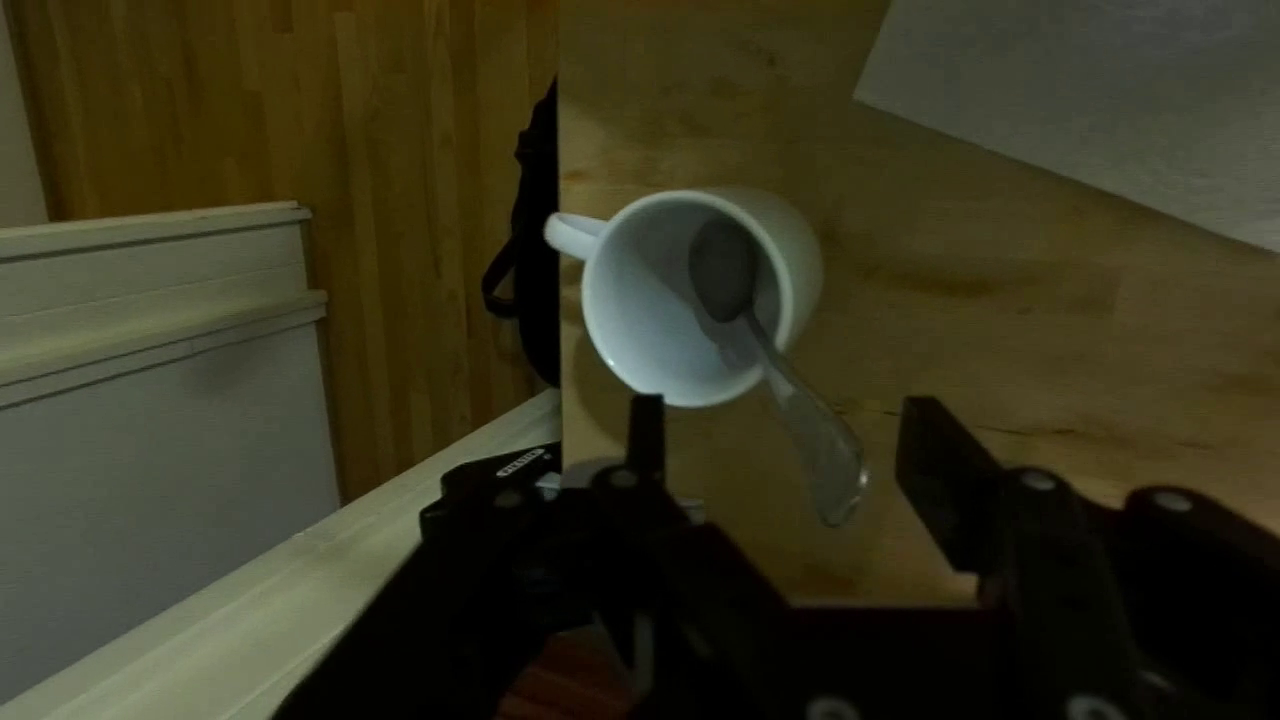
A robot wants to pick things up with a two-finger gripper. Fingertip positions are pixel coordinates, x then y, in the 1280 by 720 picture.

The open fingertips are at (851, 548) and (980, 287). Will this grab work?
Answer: No

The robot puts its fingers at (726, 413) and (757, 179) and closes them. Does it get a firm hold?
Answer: Yes

